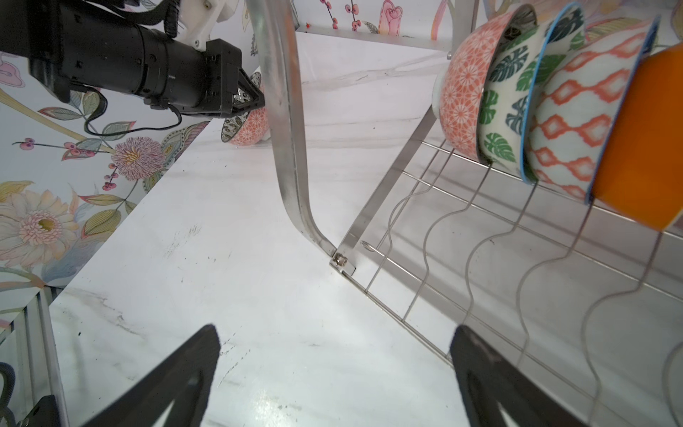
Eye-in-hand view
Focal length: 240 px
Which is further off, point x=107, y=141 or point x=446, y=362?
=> point x=107, y=141
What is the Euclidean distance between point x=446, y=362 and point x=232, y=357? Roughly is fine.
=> 230 millimetres
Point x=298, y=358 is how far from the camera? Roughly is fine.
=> 253 millimetres
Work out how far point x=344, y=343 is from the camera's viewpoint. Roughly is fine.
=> 245 millimetres
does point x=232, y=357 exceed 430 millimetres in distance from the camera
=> no
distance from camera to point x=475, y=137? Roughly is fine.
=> 188 millimetres
